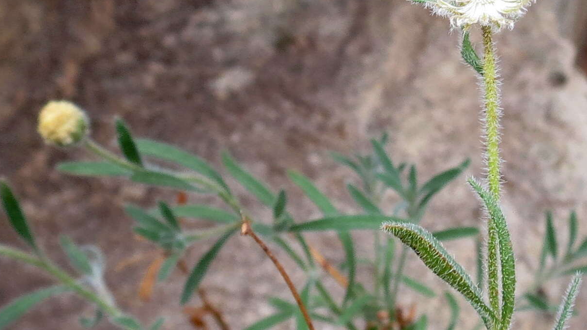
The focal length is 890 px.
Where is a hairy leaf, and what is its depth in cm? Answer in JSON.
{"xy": [440, 263], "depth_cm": 12.9}
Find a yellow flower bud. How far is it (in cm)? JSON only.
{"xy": [63, 123], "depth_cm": 19.4}
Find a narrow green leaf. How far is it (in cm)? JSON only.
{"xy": [502, 253], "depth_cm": 12.8}
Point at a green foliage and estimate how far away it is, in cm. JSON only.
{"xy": [15, 213], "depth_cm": 20.9}
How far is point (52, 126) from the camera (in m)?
0.193
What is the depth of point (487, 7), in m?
0.133
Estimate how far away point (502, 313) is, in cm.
13.3
